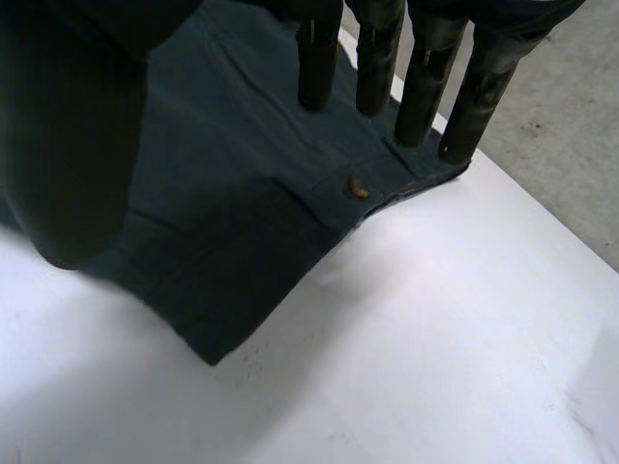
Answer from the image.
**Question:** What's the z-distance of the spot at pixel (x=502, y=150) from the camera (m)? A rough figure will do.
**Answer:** 0.59

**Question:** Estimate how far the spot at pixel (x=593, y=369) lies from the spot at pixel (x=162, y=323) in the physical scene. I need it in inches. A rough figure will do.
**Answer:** 13

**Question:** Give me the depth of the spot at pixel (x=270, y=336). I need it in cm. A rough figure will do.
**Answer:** 18

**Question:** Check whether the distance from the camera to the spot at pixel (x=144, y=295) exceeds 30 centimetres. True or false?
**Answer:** false

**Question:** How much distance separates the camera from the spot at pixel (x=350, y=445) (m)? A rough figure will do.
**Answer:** 0.16

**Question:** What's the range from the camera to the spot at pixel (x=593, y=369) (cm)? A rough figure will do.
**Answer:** 31

